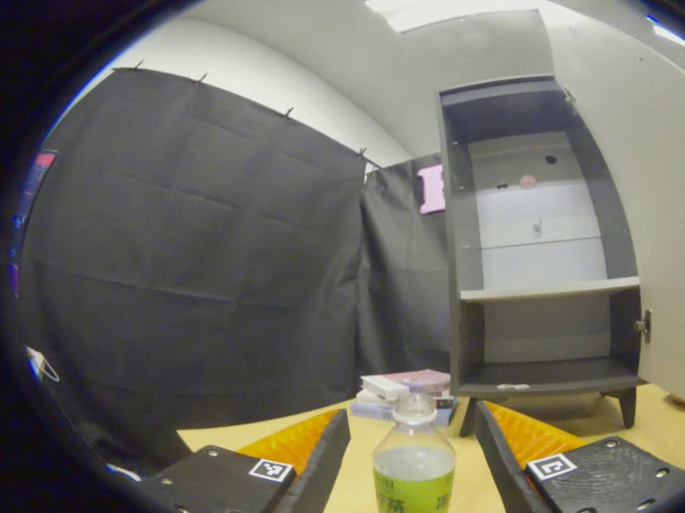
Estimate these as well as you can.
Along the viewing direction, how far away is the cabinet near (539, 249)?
59.8 cm
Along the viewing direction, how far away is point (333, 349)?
114.8 cm
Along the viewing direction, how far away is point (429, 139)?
273.8 cm
